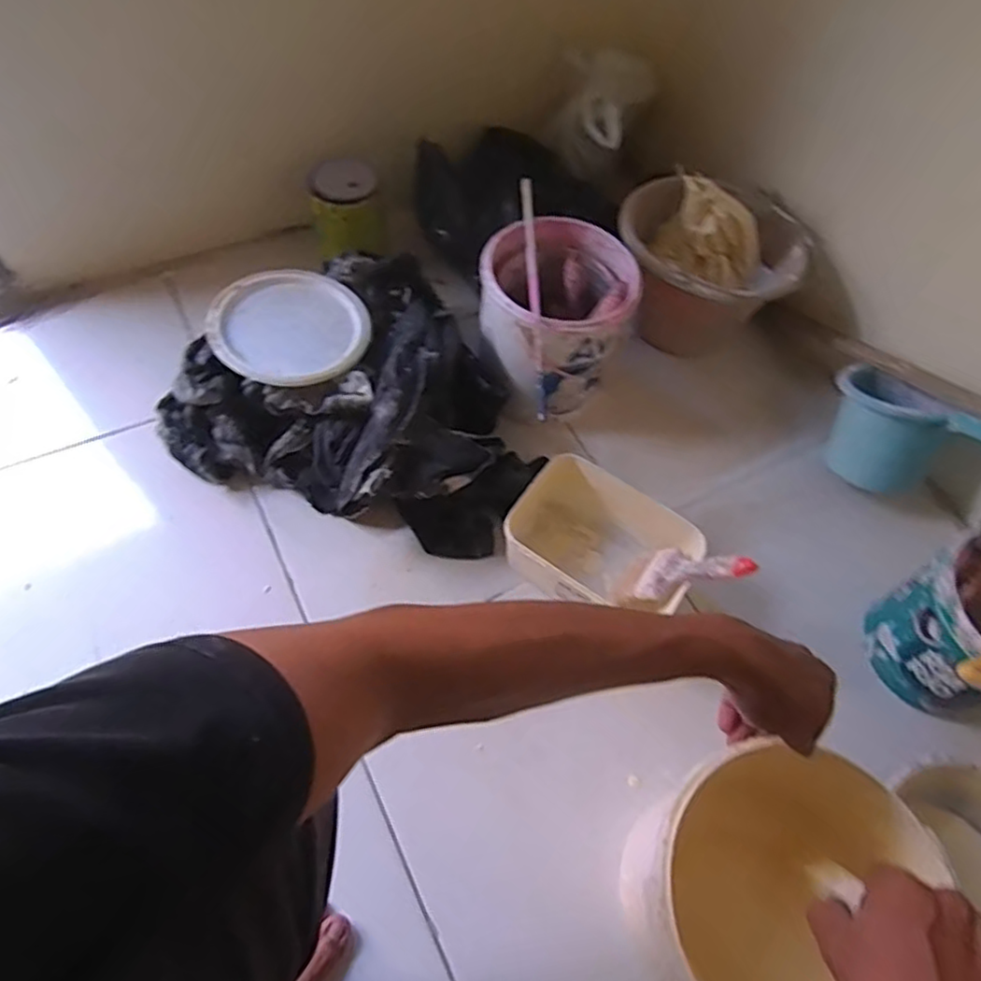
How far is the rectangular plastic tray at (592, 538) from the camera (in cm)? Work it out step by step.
Edge pixels: (547, 463), (704, 557)
Real span: about 21.1 cm
Span in the image = sqrt((704 - 547)^2 + (557 - 463)^2) = 183 px
Focal length: about 650 px
Depth = focal length * real span / span in the image = 650 * 21.1 / 183 = 74.9 cm
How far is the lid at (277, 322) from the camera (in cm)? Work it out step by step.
Edge pixels: (203, 328), (371, 328)
Real span: about 19.8 cm
Span in the image = 371 - 203 = 168 px
Depth = focal length * real span / span in the image = 650 * 19.8 / 168 = 76.6 cm
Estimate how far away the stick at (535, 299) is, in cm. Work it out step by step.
Edge pixels: (526, 177), (543, 419)
Real span: about 27.4 cm
Span in the image = sqrt((543 - 526)^2 + (419 - 177)^2) = 243 px
Depth = focal length * real span / span in the image = 650 * 27.4 / 243 = 73.3 cm
